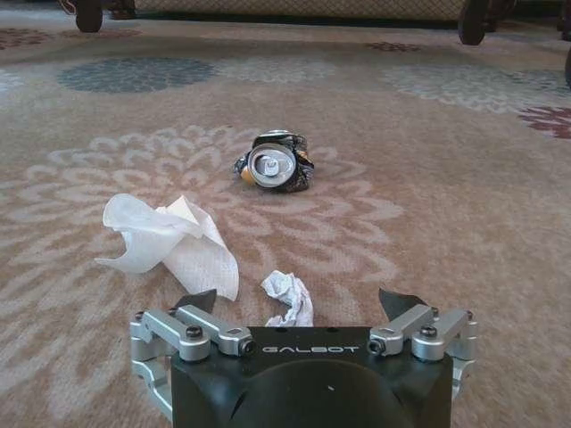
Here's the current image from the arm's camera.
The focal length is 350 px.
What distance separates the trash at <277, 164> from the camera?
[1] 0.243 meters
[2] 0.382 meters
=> [2] 0.382 meters
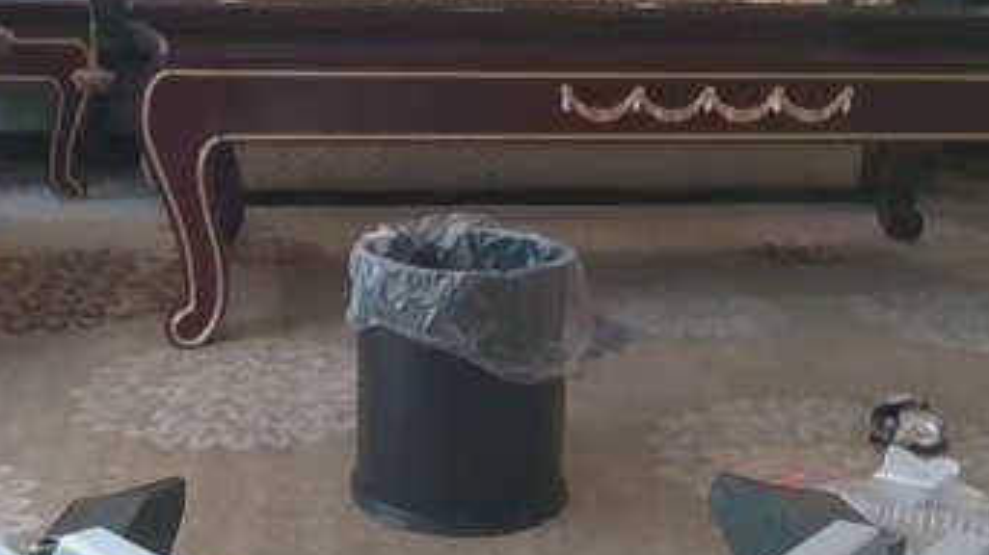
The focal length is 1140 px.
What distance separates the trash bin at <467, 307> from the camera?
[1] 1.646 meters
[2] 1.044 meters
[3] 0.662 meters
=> [2] 1.044 meters
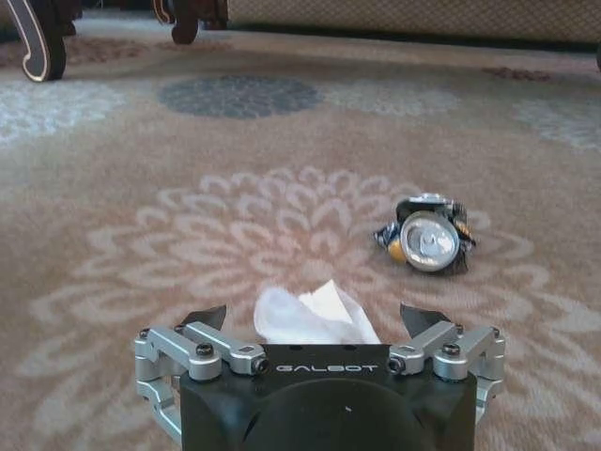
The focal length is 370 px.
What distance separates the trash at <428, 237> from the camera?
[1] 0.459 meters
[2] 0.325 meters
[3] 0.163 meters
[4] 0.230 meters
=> [2] 0.325 meters
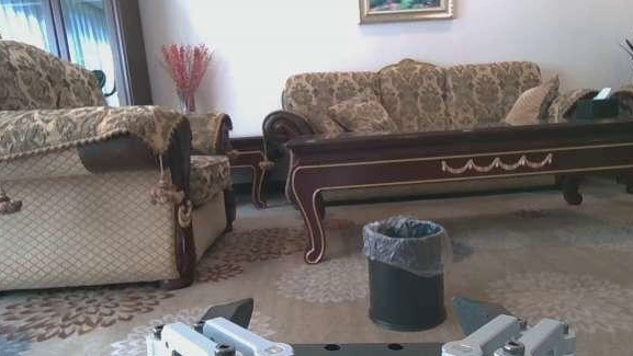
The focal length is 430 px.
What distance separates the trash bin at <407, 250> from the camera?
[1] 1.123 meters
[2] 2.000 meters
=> [1] 1.123 meters
